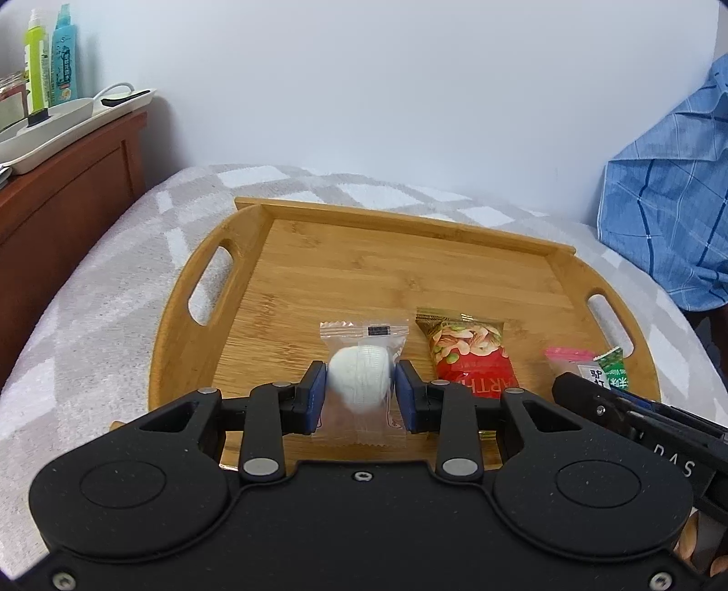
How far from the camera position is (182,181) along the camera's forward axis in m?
0.431

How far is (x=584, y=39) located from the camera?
349 millimetres

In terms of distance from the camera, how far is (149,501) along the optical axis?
4.3 cm

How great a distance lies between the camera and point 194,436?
6.6 cm

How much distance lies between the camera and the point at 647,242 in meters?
0.439

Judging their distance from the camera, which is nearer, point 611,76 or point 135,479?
point 135,479

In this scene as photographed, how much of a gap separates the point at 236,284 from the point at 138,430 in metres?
0.185

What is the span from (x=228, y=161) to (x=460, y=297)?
0.447m

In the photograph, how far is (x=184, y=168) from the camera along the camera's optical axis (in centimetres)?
51.4

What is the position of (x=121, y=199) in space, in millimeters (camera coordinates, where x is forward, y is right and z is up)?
(380, -340, 124)

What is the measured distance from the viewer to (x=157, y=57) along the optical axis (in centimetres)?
37.9

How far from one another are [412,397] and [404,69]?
0.478 metres

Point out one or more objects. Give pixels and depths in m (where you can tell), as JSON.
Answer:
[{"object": "red packet", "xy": [469, 355], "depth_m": 0.180}, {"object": "brown wooden cabinet", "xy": [55, 200]}, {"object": "pink packet", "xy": [571, 364]}, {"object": "blue plaid cloth", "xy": [664, 191]}, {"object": "wooden tray", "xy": [355, 255], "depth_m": 0.297}, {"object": "white round snack", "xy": [361, 381], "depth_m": 0.138}]

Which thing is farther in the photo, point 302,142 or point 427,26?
point 302,142

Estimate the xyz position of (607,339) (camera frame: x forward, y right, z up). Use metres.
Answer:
(0.247, 0.221, -0.047)

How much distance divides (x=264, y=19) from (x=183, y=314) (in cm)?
44.4

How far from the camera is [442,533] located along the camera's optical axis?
4.3 cm

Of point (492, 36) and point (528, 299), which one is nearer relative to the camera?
point (528, 299)
